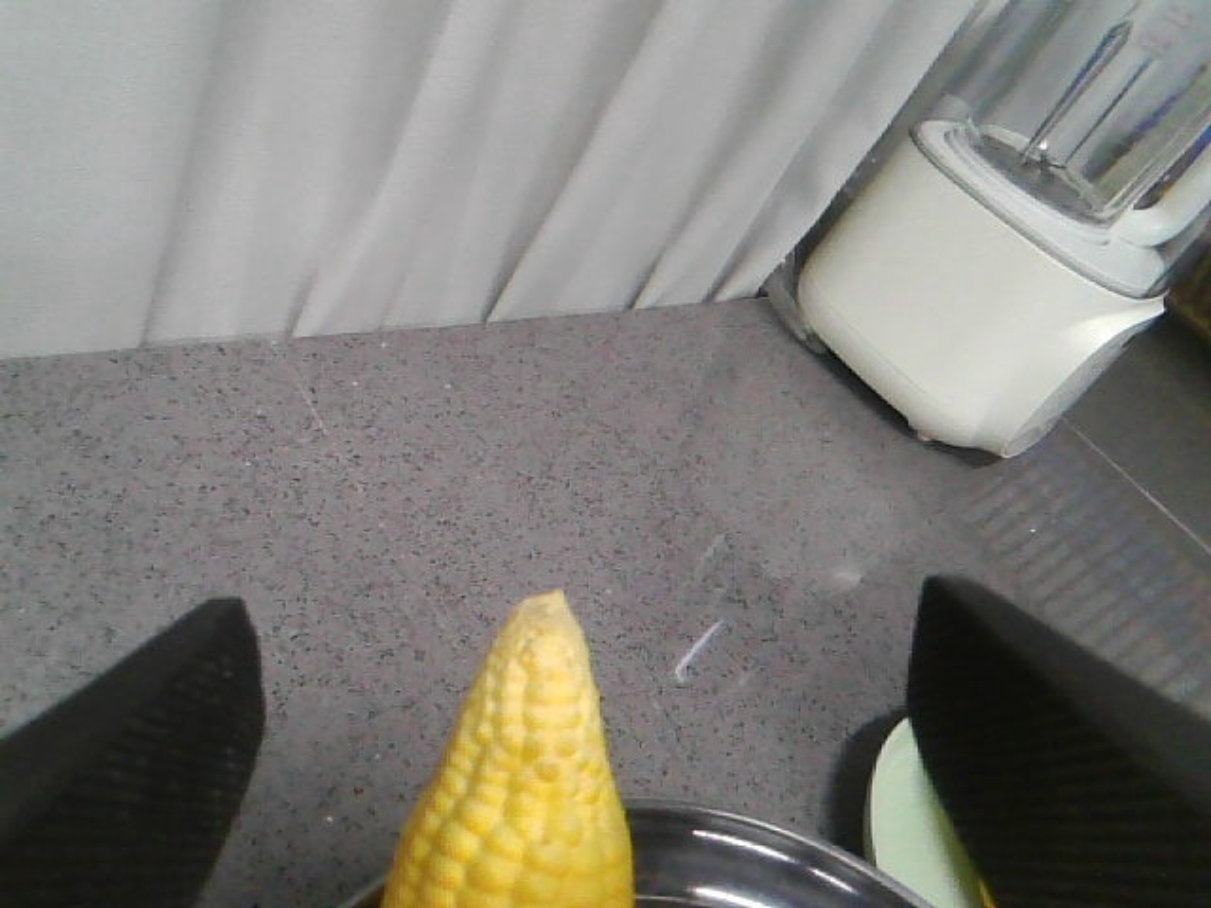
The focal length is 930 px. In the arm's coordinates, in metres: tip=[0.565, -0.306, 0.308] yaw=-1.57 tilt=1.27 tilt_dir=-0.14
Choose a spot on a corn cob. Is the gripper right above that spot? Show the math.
Corn cob: pixel (519, 821)
Where the gripper would land: (486, 772)
Offset right in the picture ≈ 0.006 m
Offset up in the picture ≈ -0.006 m
Picture right, in the arm's axes = (cos(yaw), sin(yaw)) = (cos(-1.57), sin(-1.57)) = (0.001, -1.000)
Picture up, in the arm's axes = (-sin(yaw), cos(yaw)) = (1.000, 0.001)
Move = offset right × picture right + offset up × picture up = 0.006 × (0.001, -1.000) + (-0.006) × (1.000, 0.001) = (-0.006, -0.006) m
Goal = tip + move = (0.565, -0.306) + (-0.006, -0.006) = (0.559, -0.312) m
Length of the move = √((-0.006)² + (-0.006)²) = 0.008 m
Lined up (within 0.02 m)? 0.008 < 0.02, so yes
